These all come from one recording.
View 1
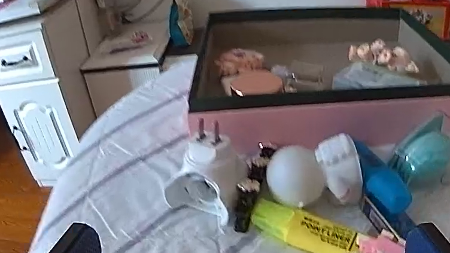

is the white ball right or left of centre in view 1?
Right.
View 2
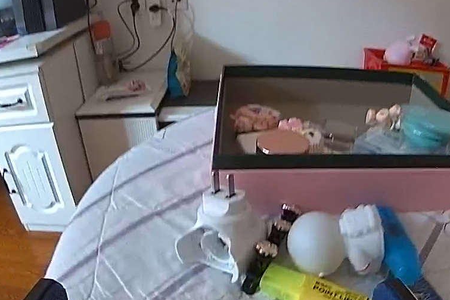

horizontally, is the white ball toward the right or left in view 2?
Right.
